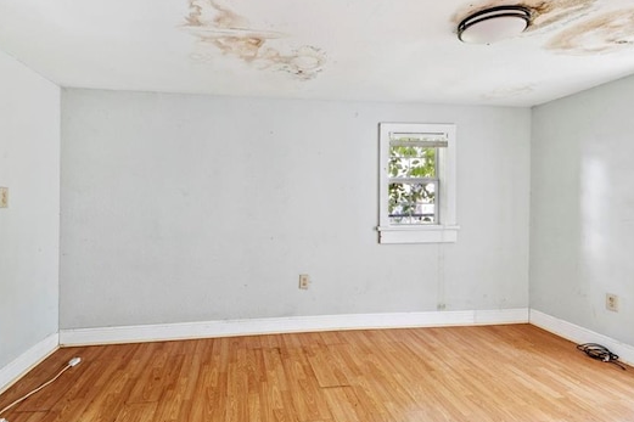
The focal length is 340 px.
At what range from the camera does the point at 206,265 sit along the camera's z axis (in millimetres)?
3080

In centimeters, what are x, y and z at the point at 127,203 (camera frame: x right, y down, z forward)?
(-169, -6, 293)

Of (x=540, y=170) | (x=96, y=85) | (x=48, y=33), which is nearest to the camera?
(x=48, y=33)

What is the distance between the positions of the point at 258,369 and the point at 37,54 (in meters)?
2.64

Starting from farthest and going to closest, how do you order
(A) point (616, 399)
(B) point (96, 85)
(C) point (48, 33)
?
(B) point (96, 85) → (A) point (616, 399) → (C) point (48, 33)

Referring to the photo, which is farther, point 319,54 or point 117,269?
point 117,269

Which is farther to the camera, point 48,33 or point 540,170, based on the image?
point 540,170

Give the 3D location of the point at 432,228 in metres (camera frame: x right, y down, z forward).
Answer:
(1.16, 0.17, 3.51)

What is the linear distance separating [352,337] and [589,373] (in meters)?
1.74

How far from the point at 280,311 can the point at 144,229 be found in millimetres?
1462

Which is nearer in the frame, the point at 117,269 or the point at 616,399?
the point at 616,399

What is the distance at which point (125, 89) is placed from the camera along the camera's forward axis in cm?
288

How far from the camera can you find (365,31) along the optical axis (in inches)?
76.1

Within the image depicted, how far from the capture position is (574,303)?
3203mm

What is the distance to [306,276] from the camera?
327cm

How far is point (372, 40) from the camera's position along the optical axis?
6.74ft

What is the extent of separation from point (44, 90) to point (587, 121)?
452 cm

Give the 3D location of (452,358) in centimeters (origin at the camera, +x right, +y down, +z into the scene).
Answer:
(107, 118, 278)

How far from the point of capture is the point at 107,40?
1.98 metres

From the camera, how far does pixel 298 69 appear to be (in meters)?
2.50

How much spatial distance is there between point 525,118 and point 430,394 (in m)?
2.95

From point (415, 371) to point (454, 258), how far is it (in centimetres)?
141

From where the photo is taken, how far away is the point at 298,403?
2072mm
